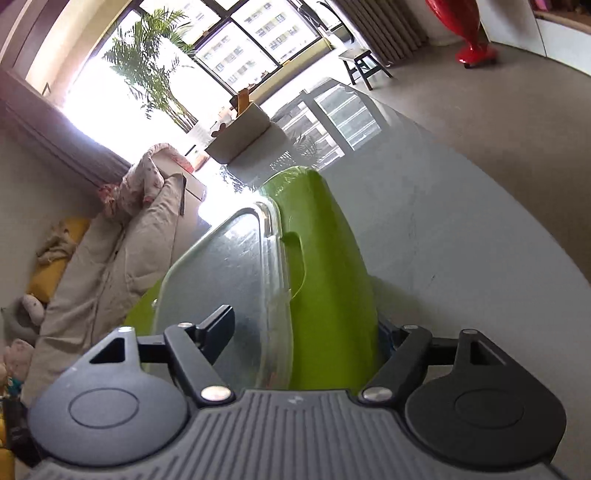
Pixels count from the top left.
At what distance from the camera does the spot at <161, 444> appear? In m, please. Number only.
0.037
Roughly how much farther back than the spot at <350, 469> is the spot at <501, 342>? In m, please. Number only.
0.135
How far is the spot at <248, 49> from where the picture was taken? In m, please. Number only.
2.570
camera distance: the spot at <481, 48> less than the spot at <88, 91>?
yes
